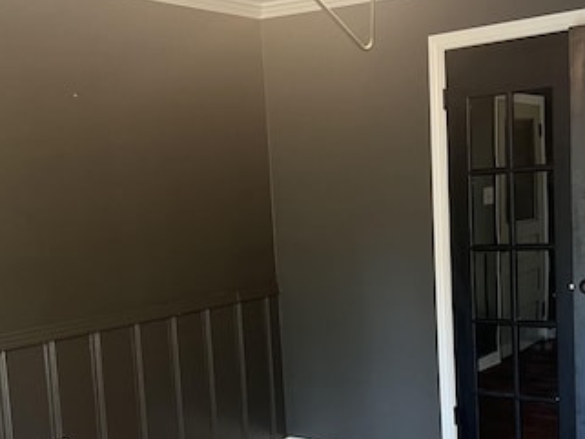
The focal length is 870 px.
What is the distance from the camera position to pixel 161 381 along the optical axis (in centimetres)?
397

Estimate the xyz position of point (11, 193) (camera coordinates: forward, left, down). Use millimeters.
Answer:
(3410, 1086, -95)

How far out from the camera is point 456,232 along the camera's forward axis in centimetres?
403

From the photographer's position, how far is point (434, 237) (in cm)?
409

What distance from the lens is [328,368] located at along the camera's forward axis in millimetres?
4521

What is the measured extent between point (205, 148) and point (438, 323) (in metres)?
1.41

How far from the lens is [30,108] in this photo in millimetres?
3492

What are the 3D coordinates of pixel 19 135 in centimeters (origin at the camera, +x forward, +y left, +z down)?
(345, 106, -32)

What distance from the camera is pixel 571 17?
367 cm

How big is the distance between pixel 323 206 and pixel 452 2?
1.17m

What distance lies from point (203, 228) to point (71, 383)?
1027 millimetres

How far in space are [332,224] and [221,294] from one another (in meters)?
0.67

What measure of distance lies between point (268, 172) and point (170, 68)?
821 mm

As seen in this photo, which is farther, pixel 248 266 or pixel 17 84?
pixel 248 266

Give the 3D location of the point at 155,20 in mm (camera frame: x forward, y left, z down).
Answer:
(4038, 616, -891)

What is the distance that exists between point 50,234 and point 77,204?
0.60 feet

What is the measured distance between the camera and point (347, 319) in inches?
175

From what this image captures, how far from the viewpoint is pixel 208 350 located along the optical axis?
4.23 meters

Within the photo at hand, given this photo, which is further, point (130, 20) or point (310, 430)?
point (310, 430)

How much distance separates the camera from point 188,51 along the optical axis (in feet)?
13.8

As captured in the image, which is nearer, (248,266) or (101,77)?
(101,77)
